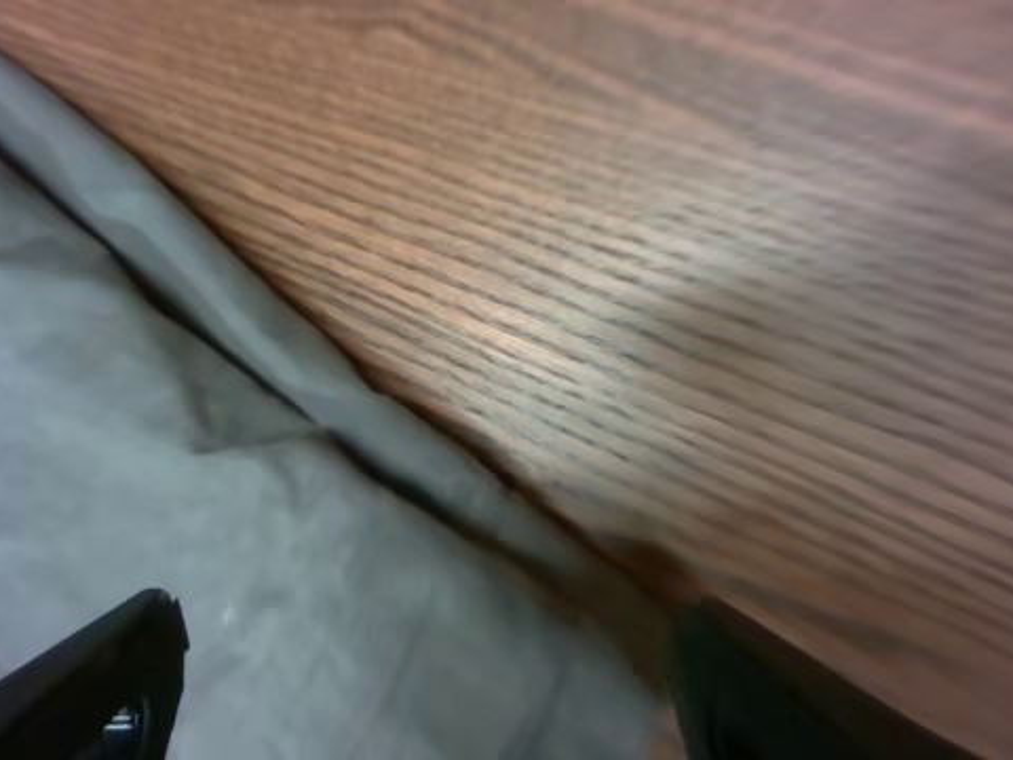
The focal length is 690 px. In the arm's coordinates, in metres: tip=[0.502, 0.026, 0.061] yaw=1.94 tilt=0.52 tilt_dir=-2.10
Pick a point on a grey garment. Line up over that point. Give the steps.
Grey garment: pixel (30, 461)
Spot straight below the gripper: (518, 526)
Gap right in the image ≈ -0.142 m
Gap up in the image ≈ 0.007 m
Image right, in the arm's axes = (cos(yaw), sin(yaw)) = (cos(1.94), sin(1.94)) = (-0.361, 0.933)
Image up, in the arm's axes = (-sin(yaw), cos(yaw)) = (-0.933, -0.361)
Move = gap right × image right + gap up × image up = -0.142 × (-0.361, 0.933) + 0.007 × (-0.933, -0.361) = (0.045, -0.135) m
Goal = tip + move = (0.502, 0.026) + (0.045, -0.135) = (0.547, -0.109) m
Length of the move = √(0.045² + (-0.135)²) = 0.142 m
Lined up already (within 0.02 m)? 0.142 ≥ 0.02, so no
